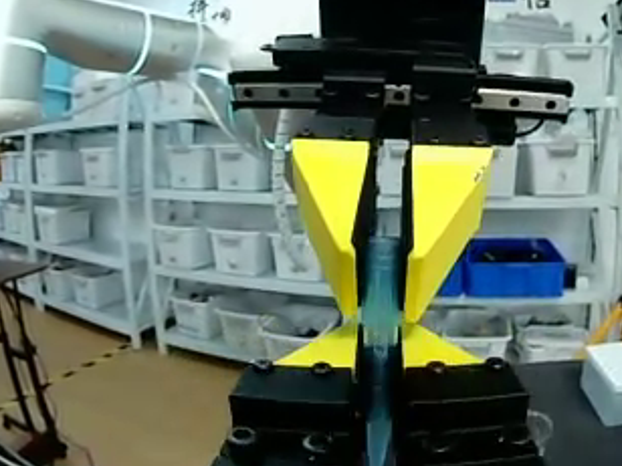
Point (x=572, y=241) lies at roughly 78 inches from the camera.
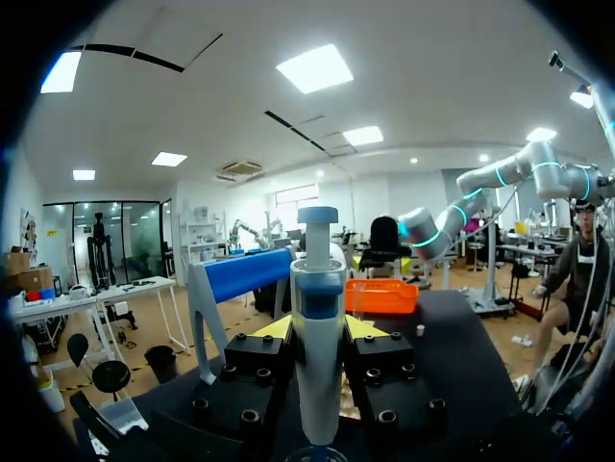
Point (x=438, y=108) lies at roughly 79 inches from the camera.
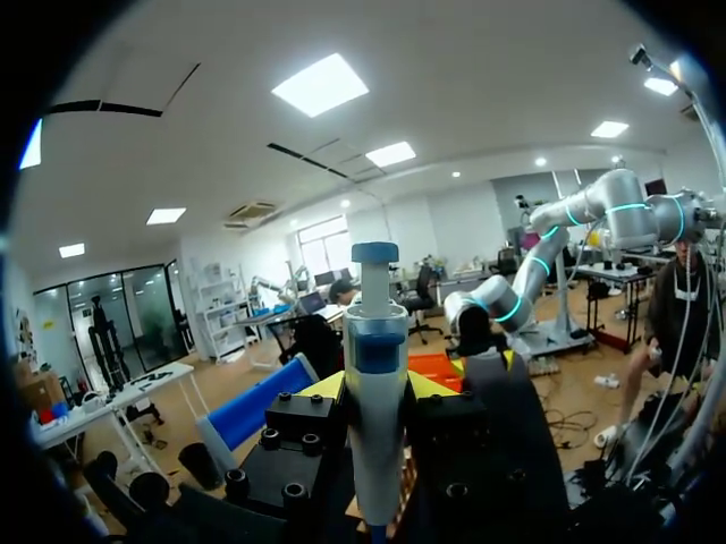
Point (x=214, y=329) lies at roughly 150 inches from the camera.
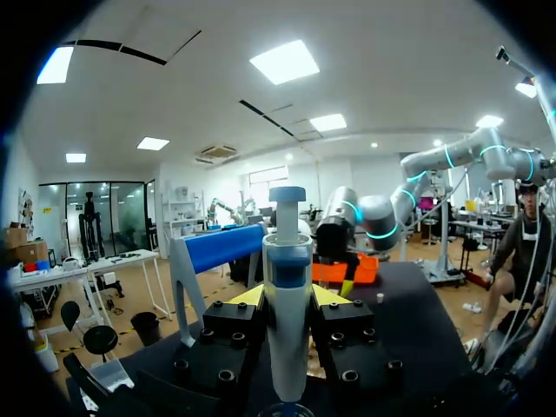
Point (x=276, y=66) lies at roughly 58 inches from the camera.
